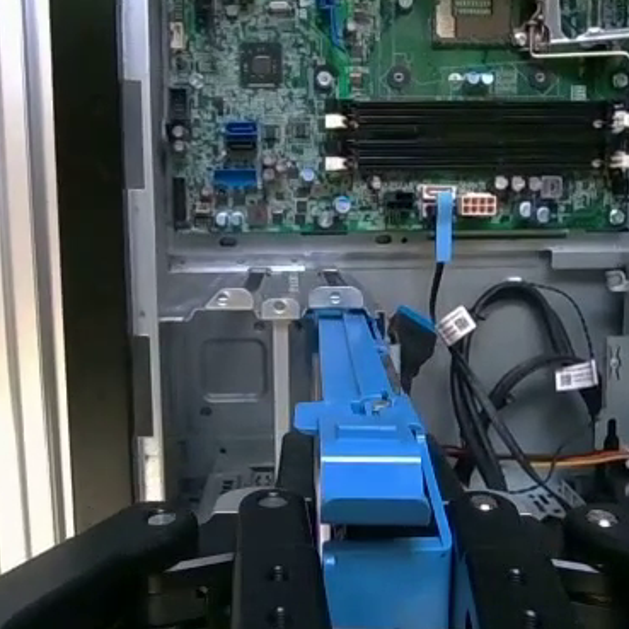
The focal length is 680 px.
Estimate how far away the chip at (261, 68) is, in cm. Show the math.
Actual span ≈ 2.2 cm
Opposite edges: (261, 43), (261, 86)
Span in pixels = 86 − 43 = 43 px
Distance = focal length × actual span ÷ span in pixels = 680 × 2.2 ÷ 43 = 34.8 cm
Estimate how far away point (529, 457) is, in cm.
32.9
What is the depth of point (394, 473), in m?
0.119
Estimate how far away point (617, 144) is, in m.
0.345
